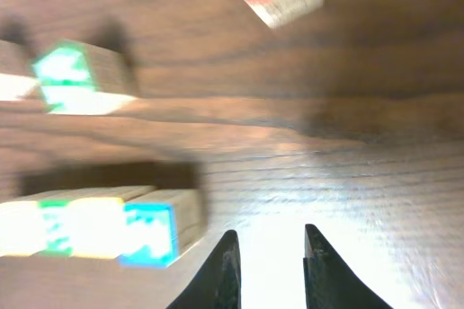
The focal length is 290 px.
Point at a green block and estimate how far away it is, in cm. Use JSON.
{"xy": [54, 210], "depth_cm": 16.0}
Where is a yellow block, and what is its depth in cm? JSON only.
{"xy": [16, 218], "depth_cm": 17.0}
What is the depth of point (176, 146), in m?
0.169
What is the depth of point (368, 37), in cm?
13.5
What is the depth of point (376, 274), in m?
0.144
